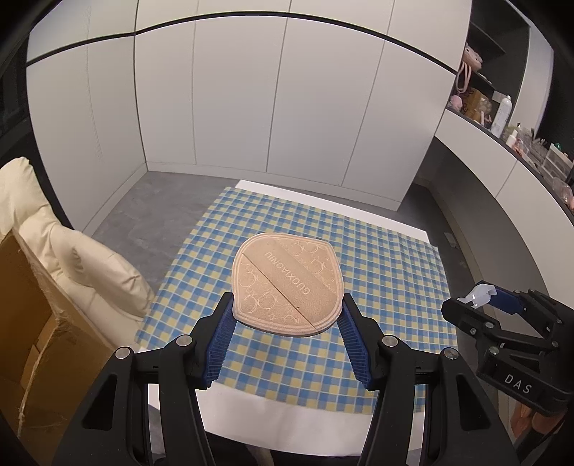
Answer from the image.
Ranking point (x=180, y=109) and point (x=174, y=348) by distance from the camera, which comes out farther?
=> Point (x=180, y=109).
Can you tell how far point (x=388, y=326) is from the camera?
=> 341mm.
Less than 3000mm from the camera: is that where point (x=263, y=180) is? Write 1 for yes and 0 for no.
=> 1
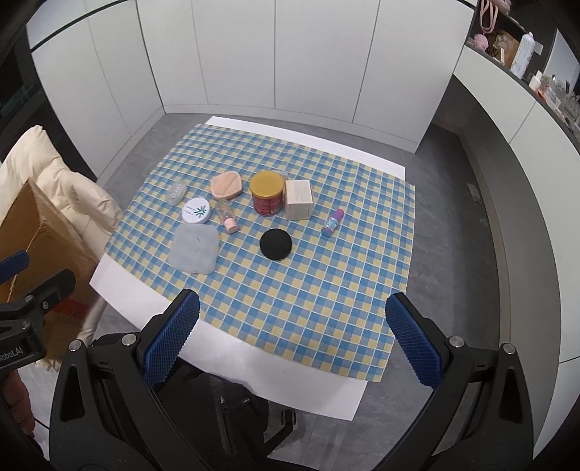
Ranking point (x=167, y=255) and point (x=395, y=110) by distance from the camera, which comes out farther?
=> Point (x=395, y=110).
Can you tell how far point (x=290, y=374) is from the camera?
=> 273mm.
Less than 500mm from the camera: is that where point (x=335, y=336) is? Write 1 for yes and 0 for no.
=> 1
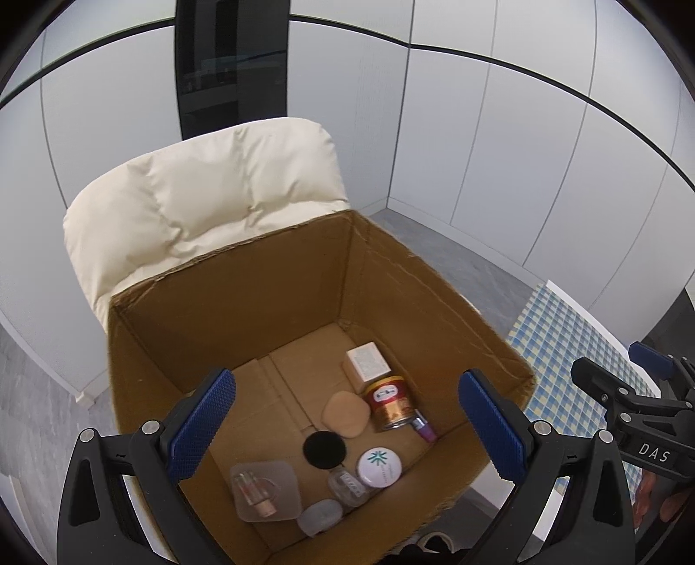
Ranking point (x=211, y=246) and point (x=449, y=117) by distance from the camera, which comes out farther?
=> Point (x=449, y=117).
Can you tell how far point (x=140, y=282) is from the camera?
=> 196mm.
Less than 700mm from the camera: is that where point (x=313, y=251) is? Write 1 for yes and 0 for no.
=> 1
